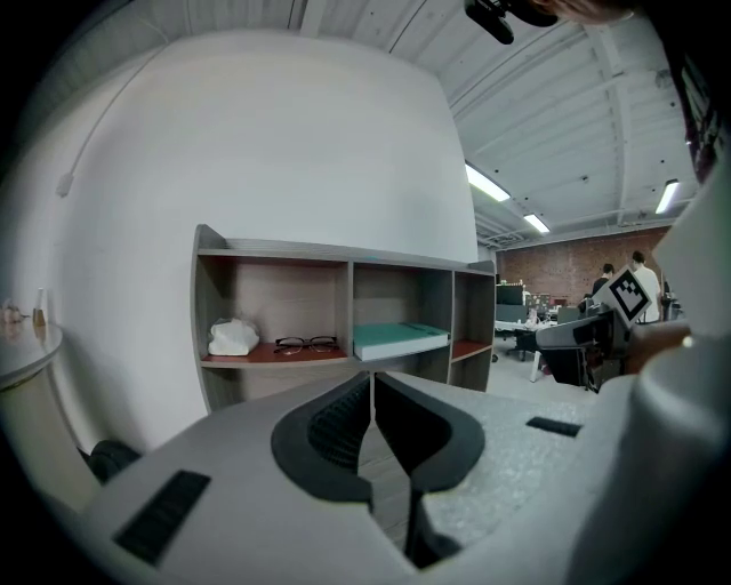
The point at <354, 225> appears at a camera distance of 48.2 cm.
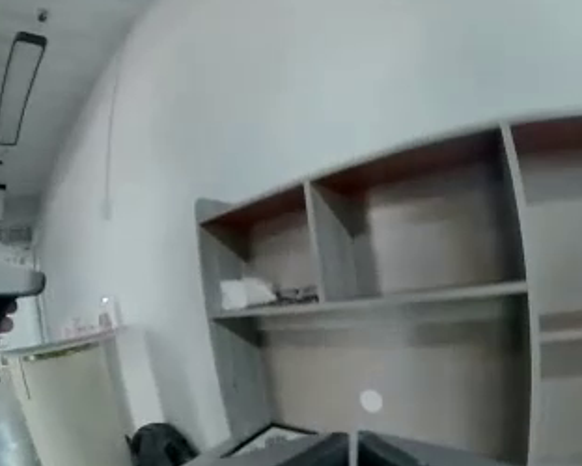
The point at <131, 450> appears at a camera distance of 80.8 cm.
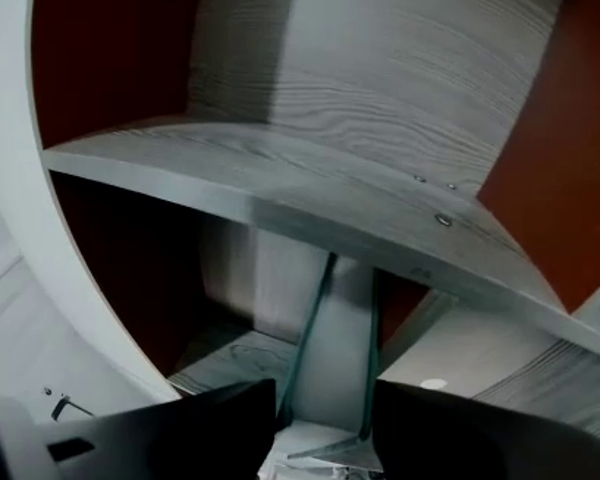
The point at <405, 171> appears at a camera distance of 15.9 cm.
